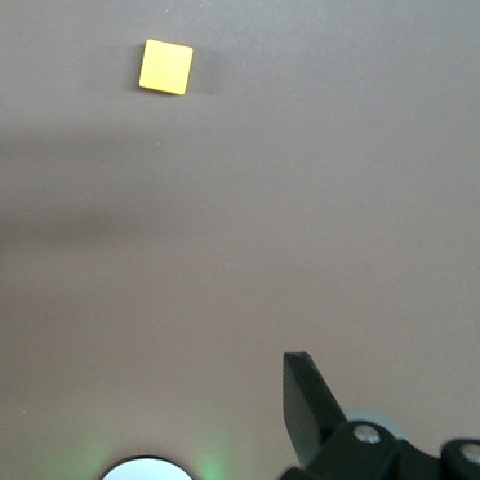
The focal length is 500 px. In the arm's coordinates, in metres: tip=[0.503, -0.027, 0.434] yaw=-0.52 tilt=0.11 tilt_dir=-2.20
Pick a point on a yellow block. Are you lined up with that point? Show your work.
Yellow block: pixel (164, 69)
Going straight down, the gripper lands at: (161, 146)
Gap right in the image: about 0.005 m
Gap up in the image: about 0.090 m
Image right, in the arm's axes = (cos(yaw), sin(yaw)) = (cos(-0.52), sin(-0.52)) = (0.868, -0.497)
Image up, in the arm's axes = (-sin(yaw), cos(yaw)) = (0.497, 0.868)
Move = gap right * image right + gap up * image up = 0.005 * (0.868, -0.497) + 0.090 * (0.497, 0.868) = (0.049, 0.076) m
Goal = tip + move = (0.503, -0.027) + (0.049, 0.076) = (0.552, 0.049) m
Distance to move = sqrt(0.049^2 + 0.076^2) = 0.090 m
Lined up (within 0.02 m)? 0.090 >= 0.02, so no
